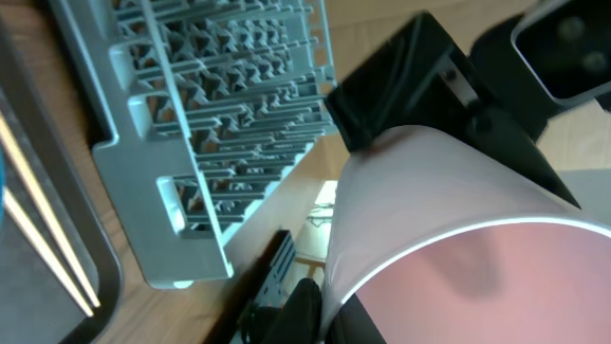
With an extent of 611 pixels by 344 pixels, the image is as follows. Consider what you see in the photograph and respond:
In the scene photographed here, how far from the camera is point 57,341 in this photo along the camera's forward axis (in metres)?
0.276

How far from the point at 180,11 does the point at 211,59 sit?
63 millimetres

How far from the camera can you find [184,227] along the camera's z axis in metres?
0.327

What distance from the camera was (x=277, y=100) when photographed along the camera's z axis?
585mm

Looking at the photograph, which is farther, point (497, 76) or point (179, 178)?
point (179, 178)

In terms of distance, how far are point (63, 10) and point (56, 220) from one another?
0.523 ft

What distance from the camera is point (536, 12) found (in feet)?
0.469

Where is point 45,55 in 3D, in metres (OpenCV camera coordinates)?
(-0.205, -0.092, 0.278)

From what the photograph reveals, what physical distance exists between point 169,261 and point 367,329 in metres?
0.316

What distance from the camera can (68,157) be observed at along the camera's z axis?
0.921 ft

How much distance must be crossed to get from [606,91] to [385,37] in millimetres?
702

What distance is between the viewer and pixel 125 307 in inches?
13.18

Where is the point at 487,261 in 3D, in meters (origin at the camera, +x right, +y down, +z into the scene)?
(0.071, 0.035, 0.129)

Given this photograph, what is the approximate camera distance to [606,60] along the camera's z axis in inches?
5.32

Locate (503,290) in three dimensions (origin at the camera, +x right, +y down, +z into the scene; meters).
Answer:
(0.073, 0.044, 0.123)

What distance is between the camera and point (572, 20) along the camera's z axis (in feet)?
0.442

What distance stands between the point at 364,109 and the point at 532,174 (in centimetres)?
8.5

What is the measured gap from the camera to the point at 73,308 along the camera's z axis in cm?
28.7

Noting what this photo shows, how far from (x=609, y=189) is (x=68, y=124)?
3.319 metres

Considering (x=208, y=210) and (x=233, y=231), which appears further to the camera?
(x=233, y=231)

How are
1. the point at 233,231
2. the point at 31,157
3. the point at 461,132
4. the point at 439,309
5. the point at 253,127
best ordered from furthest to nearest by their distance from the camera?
the point at 253,127
the point at 233,231
the point at 31,157
the point at 461,132
the point at 439,309

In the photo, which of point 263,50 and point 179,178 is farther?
point 263,50

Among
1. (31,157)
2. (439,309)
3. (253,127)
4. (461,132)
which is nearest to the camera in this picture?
(439,309)
